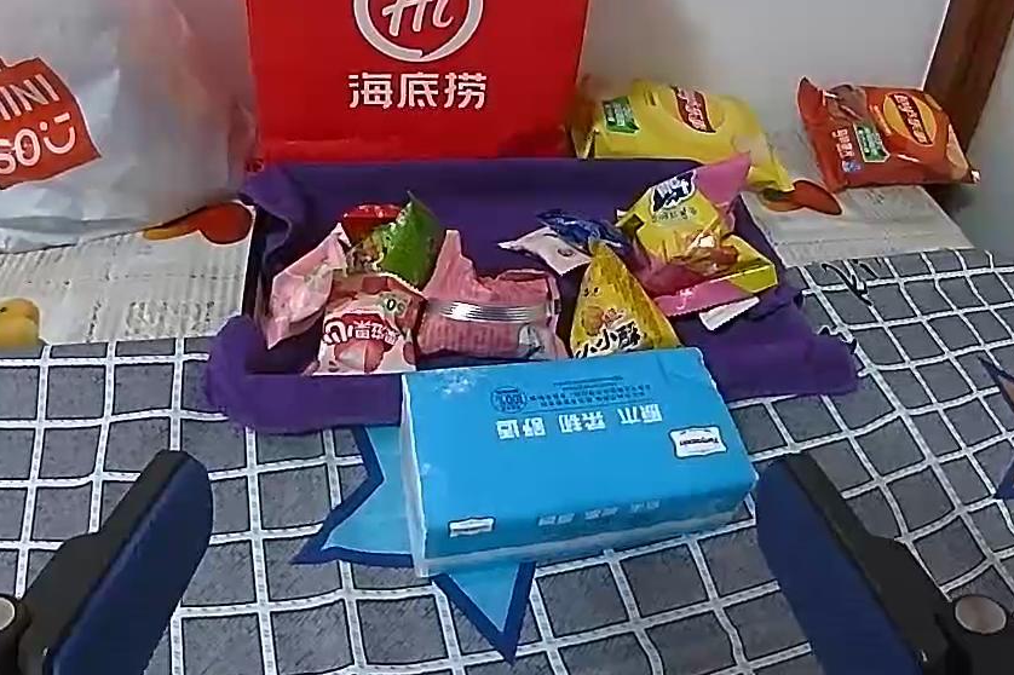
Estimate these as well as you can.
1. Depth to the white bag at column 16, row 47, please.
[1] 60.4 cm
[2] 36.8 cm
[2]
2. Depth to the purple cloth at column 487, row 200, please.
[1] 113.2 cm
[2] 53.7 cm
[2]
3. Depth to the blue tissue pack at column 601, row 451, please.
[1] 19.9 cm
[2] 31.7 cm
[2]
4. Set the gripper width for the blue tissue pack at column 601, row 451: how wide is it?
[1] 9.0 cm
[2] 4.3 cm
[1]
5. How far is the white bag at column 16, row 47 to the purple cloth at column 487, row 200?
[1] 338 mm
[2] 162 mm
[1]
